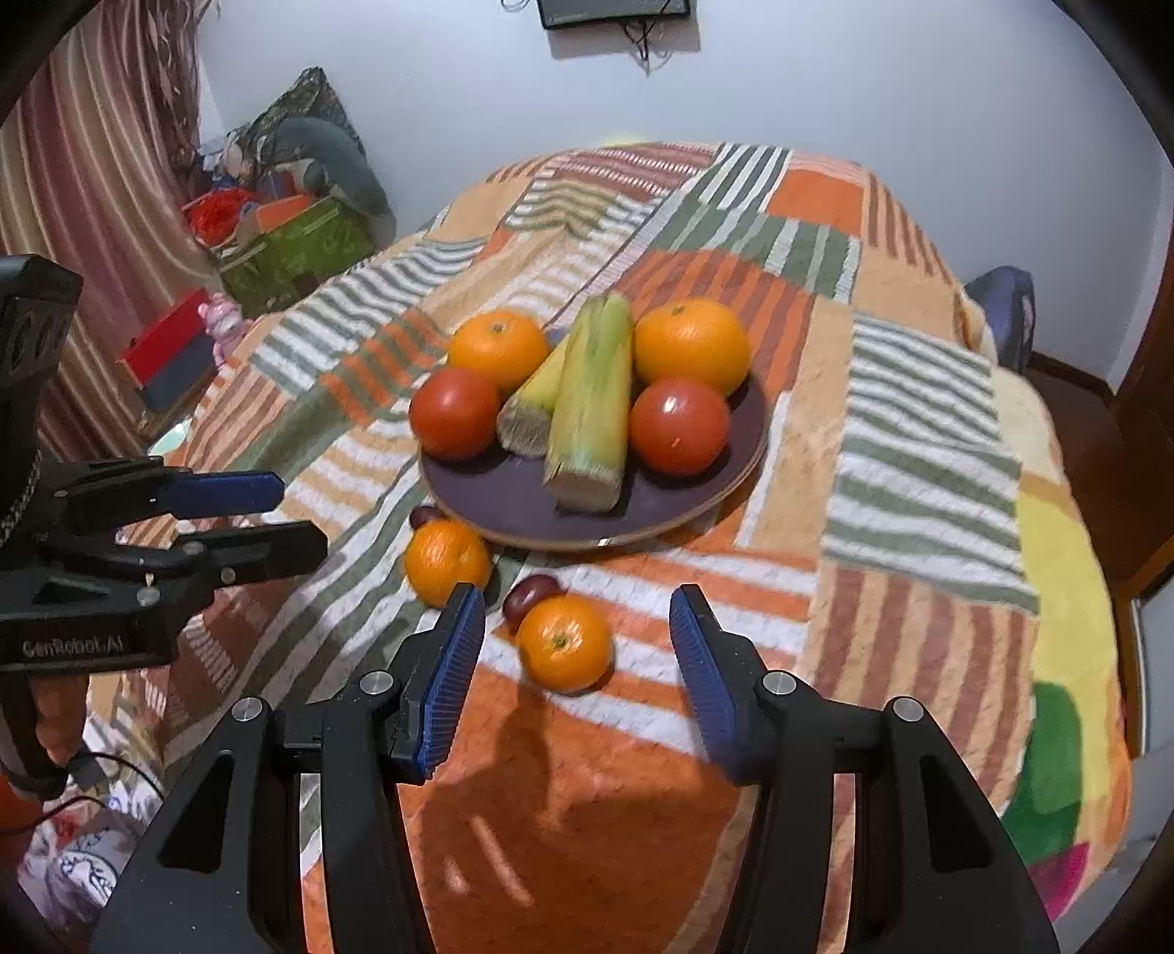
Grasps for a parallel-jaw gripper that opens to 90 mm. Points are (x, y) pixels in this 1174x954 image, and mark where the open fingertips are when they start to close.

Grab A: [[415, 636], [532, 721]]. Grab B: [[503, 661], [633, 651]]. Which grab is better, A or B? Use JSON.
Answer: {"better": "B", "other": "misses"}

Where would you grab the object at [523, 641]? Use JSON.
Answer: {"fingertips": [[497, 680], [636, 618]]}

